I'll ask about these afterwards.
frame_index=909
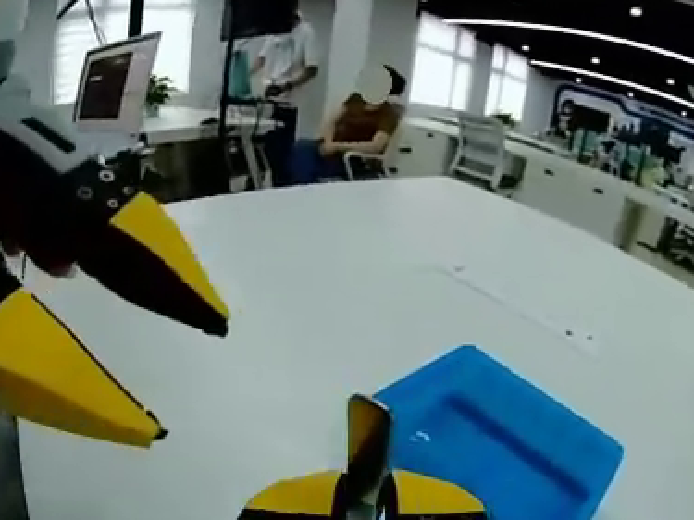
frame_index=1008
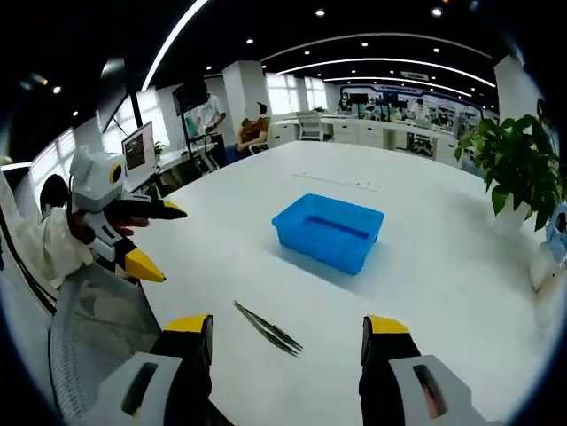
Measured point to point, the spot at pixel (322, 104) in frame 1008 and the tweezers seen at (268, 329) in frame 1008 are 6.95 m apart.
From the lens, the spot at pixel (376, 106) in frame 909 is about 2.13 m away.
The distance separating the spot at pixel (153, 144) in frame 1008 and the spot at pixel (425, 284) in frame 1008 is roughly 1.00 m.
